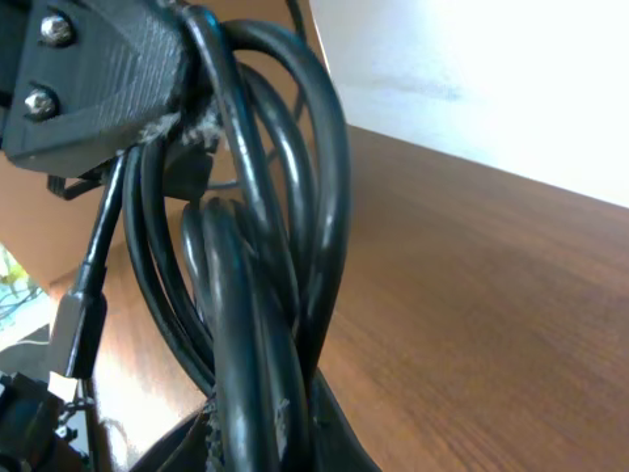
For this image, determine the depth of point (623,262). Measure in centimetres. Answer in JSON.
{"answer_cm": 52.8}
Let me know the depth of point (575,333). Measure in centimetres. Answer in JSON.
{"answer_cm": 47.1}
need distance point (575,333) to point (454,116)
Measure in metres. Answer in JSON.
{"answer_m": 0.447}
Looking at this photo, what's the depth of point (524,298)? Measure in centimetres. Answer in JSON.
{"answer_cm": 52.6}
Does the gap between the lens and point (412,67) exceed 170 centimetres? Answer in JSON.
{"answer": false}
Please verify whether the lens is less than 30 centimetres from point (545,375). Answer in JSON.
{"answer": false}
